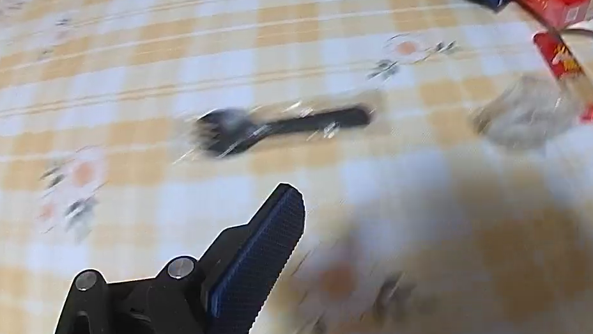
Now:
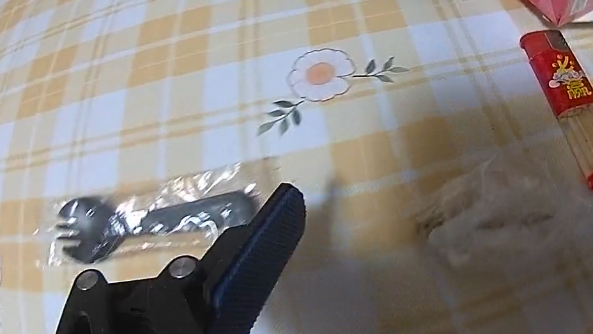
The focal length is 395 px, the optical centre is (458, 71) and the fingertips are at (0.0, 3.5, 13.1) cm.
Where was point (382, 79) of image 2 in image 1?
[448, 53]
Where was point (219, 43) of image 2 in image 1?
[328, 26]
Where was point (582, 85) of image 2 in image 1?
[573, 63]
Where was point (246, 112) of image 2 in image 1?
[356, 66]
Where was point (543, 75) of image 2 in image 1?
[548, 57]
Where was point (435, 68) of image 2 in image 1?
[481, 49]
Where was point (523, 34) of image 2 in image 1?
[535, 34]
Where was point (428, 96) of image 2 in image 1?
[478, 64]
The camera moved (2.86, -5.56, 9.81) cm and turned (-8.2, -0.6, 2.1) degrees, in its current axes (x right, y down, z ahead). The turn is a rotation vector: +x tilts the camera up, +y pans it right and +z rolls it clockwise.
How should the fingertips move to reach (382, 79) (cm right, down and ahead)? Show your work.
In image 1: (448, 53)
Lens distortion: small
With the camera's turn undone = (448, 53) rotated by (8.2, 0.6, -2.1) degrees = (450, -4)
Parallax in y = -4 - 79 = -83 px
Pixels from centre = -4 - 71 = -75 px
Depth = (focal length · move down - pixels from centre · move ahead) / parallax = (395 · (-5.56) - (-75) · 9.81) / (-83) = (-2196.2 - (-735.75)) / (-83) = -1460.45 / (-83) = 17.6 cm
Right of the camera = (x - centre x) · depth / focal length = (382 - 458) · 17.6 / 395 = -3.4 cm
Down from the camera = (y - centre y) · depth / focal length = (79 - 71) · 17.6 / 395 = 0.4 cm
Offset = (right, down, depth) - fingertips = (-3.4, 0.4, 17.6) - (0.0, 3.5, 13.1) = (-3.4, -3.1, 4.5) cm
Is that point where the fingertips would close? no
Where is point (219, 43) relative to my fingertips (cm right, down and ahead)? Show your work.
In image 1: (328, 26)
Lens distortion: too large to triangulate
Depth by eye ≈ 17.5 cm
Right of the camera ≈ -12.3 cm
Down from the camera ≈ -1.5 cm
Offset = (right, down, depth) - fingertips = (-12.3, -1.5, 17.5) - (0.0, 3.5, 13.1) = (-12.3, -5.0, 4.4) cm
Is that point where the fingertips would close? no
